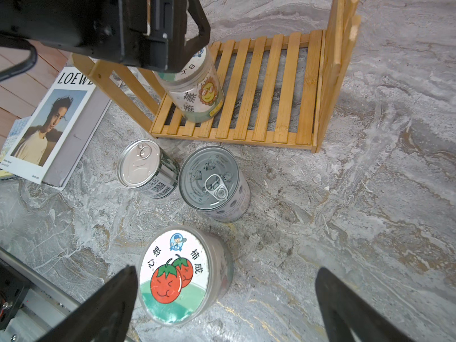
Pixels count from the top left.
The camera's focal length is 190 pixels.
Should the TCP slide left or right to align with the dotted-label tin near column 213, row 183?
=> Left.
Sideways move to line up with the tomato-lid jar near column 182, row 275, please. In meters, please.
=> Left: 0.042 meters.
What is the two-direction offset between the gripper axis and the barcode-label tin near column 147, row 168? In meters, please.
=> Left: 0.116 meters; down: 0.038 meters.
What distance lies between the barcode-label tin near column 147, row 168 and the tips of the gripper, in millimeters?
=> 223 millimeters.
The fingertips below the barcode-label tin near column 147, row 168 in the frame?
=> Yes.
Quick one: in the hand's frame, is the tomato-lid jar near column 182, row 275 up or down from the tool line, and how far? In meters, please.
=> Down: 0.080 meters.
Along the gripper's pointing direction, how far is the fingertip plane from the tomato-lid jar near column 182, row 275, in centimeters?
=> 5.9 centimeters.
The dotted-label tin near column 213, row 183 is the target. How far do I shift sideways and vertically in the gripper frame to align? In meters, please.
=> Left: 0.016 meters; down: 0.024 meters.
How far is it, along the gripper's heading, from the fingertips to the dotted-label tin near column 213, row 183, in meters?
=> 0.126 meters.
